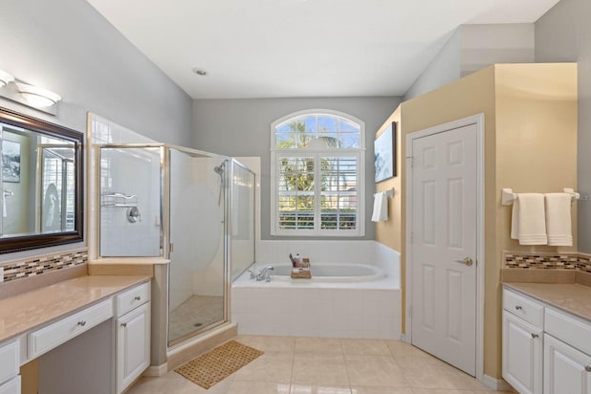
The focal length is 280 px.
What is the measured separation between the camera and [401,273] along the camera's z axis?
287 cm

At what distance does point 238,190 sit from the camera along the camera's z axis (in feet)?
11.4

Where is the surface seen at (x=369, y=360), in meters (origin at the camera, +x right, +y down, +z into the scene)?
(0.66, 1.45, 2.52)

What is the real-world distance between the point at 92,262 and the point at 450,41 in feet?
12.2

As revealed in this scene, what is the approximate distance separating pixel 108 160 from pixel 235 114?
2.22 m

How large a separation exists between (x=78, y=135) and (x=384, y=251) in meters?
3.29

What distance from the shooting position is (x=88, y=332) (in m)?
1.85

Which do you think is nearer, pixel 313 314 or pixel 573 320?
pixel 573 320

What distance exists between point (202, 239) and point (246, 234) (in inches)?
33.0

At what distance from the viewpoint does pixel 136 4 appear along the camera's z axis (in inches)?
89.6

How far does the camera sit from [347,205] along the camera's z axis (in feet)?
13.7

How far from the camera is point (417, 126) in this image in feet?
8.91

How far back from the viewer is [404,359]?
253cm

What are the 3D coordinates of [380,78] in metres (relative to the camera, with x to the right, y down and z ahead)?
(1.06, -1.48, 3.54)

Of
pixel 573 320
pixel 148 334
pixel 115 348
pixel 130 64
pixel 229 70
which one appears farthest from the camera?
pixel 229 70

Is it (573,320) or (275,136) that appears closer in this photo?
(573,320)

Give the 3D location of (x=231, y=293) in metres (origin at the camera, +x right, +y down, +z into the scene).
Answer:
(-0.67, 1.01, 2.98)

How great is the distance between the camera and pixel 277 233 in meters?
4.22

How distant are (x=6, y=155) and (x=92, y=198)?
0.67 meters

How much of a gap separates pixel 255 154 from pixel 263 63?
4.67 feet

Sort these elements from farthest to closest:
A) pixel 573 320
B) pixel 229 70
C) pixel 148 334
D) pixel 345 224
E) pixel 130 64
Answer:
pixel 345 224, pixel 229 70, pixel 130 64, pixel 148 334, pixel 573 320

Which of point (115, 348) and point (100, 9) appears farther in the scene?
point (100, 9)

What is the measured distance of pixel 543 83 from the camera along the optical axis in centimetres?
209
